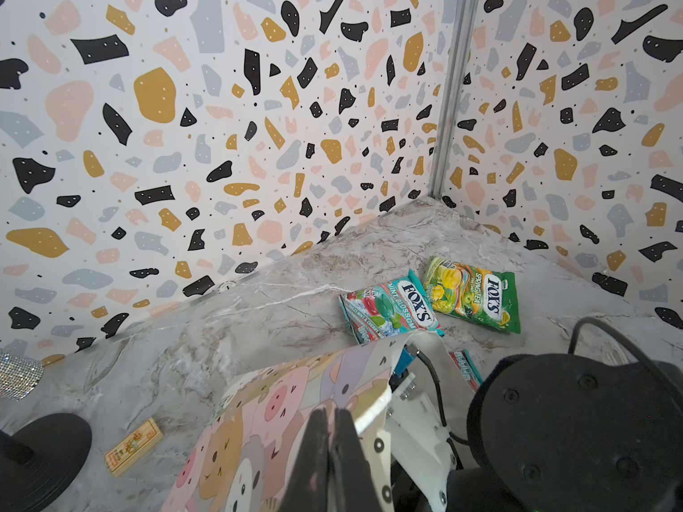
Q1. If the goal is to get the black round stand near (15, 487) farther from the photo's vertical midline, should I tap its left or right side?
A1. Right

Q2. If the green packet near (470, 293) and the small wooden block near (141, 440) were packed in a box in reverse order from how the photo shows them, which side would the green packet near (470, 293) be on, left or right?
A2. Left

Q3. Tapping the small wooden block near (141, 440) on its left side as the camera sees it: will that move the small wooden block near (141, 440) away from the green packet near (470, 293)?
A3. No

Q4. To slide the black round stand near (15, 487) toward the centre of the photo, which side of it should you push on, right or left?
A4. Left

